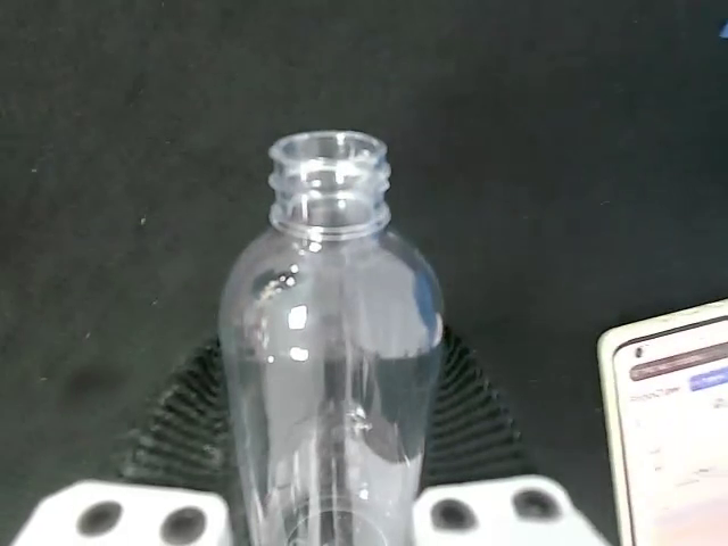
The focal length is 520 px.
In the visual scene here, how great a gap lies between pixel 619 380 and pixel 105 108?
220 millimetres

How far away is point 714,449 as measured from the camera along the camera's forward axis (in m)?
0.22

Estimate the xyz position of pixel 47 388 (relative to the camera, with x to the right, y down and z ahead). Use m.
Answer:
(-0.117, 0.046, 0.196)

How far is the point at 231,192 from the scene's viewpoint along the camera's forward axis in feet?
0.61

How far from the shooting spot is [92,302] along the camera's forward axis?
0.624 feet

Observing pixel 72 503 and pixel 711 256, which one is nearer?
pixel 72 503

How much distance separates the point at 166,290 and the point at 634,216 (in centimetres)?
18.0

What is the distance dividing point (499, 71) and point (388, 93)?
0.04 meters

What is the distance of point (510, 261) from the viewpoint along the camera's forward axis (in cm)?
20.1

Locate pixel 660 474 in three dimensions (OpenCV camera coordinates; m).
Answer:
(0.129, 0.088, 0.220)

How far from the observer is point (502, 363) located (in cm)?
21.1

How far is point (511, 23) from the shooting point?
18.2 centimetres

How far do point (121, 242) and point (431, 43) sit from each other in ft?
0.43

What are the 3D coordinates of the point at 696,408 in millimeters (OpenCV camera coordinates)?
(141, 59, 215)

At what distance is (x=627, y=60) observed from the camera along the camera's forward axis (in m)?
0.19

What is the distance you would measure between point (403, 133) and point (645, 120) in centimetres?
9.1

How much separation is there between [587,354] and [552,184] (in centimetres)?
7.2

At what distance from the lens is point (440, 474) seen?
0.289 feet

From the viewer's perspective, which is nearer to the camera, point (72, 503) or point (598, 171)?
point (72, 503)

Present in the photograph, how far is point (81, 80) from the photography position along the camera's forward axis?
174mm
